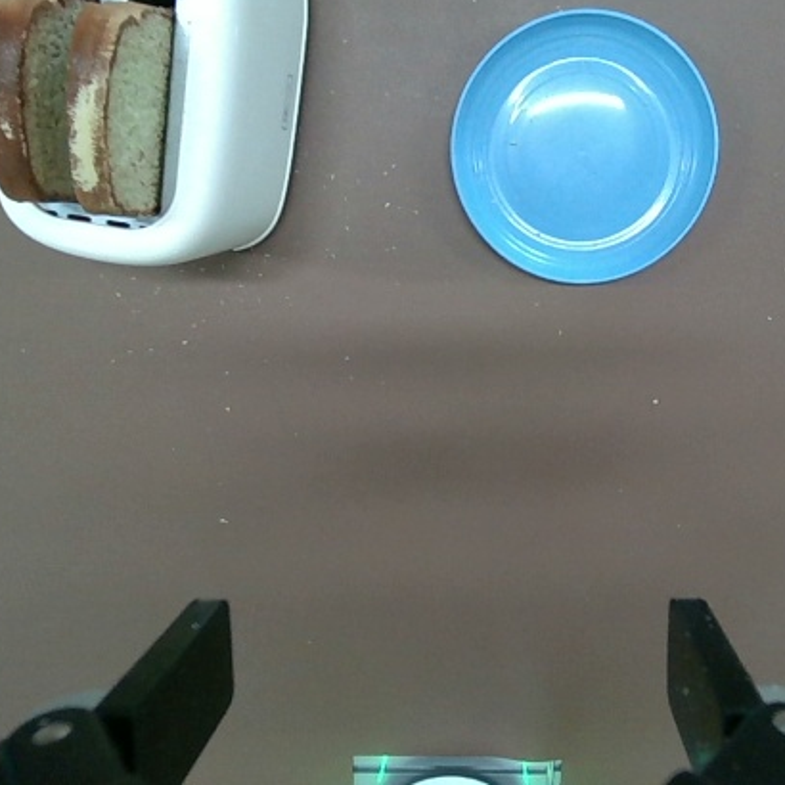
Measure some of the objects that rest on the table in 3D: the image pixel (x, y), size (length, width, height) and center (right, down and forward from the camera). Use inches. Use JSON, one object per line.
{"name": "blue plate", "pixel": [584, 144], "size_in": [7.6, 7.6, 0.8], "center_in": [5.6, -7.2, 21.1]}

